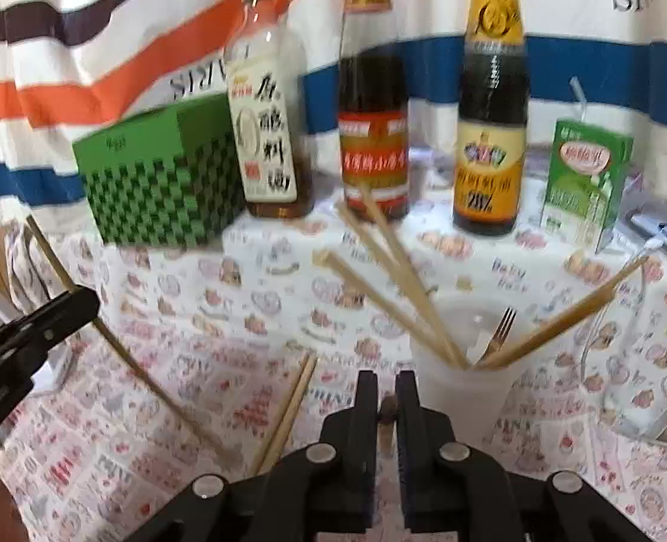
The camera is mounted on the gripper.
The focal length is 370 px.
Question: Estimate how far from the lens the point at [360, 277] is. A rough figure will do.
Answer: about 33 cm

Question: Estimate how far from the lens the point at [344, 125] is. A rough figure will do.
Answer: about 29 cm

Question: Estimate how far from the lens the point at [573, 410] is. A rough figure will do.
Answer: about 27 cm

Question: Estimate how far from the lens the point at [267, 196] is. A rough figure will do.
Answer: about 35 cm

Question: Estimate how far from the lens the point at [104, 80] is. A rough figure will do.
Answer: about 34 cm

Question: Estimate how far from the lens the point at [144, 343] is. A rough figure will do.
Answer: about 44 cm

